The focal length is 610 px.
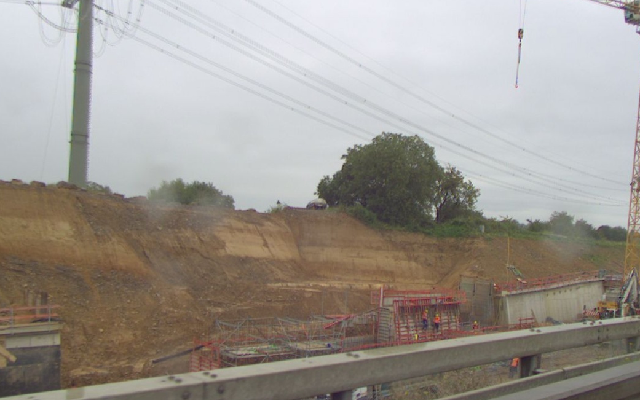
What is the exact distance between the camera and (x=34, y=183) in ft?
198

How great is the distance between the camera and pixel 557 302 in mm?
76935

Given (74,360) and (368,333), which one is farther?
(368,333)

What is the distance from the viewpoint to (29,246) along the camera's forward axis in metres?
52.6

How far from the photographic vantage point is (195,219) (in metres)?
73.1

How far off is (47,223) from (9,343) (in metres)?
25.0

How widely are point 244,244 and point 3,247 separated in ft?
94.8

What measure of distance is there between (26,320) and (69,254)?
19.0 meters

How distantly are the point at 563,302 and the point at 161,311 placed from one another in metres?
51.6

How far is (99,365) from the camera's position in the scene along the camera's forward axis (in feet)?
143

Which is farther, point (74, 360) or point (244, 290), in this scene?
point (244, 290)

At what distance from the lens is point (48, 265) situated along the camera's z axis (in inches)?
2028

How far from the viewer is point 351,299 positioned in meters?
69.2

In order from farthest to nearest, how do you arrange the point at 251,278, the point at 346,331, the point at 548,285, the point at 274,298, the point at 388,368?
the point at 548,285 → the point at 251,278 → the point at 274,298 → the point at 346,331 → the point at 388,368

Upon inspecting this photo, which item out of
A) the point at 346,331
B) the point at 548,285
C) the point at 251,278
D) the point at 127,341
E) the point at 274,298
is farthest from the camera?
the point at 548,285

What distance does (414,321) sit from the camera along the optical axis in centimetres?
5628

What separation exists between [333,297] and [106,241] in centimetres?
2512

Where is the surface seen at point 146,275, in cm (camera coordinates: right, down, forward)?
(-1643, 689, 5668)

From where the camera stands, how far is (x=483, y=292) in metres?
71.4

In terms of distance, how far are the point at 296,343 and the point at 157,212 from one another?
3193 cm

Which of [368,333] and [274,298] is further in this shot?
[274,298]

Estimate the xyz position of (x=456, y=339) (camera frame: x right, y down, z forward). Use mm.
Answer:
(12639, 12496, 56401)

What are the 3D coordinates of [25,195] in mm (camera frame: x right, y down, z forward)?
(-27955, -444, 57023)
